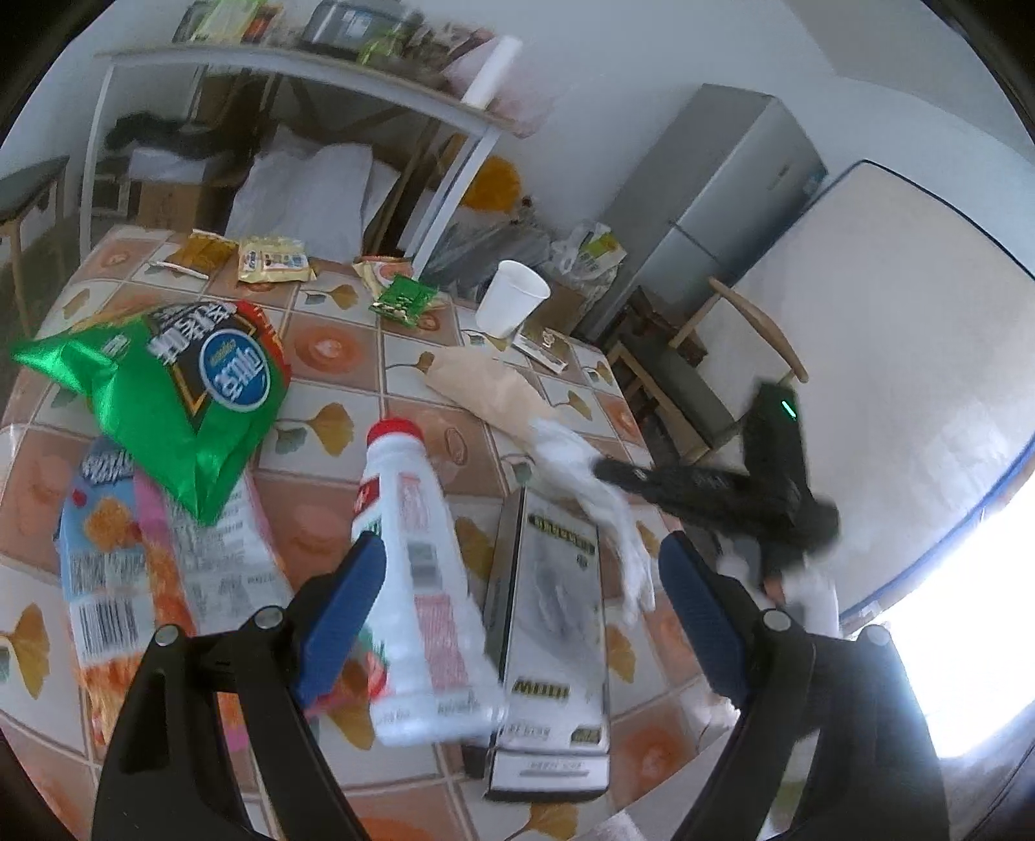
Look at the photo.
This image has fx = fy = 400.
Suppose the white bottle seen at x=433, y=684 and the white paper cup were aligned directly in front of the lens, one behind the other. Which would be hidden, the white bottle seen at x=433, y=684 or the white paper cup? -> the white paper cup
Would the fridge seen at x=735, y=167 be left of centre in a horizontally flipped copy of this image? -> yes
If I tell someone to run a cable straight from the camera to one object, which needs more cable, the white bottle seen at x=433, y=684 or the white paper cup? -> the white paper cup
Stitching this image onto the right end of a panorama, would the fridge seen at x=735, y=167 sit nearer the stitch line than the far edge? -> no
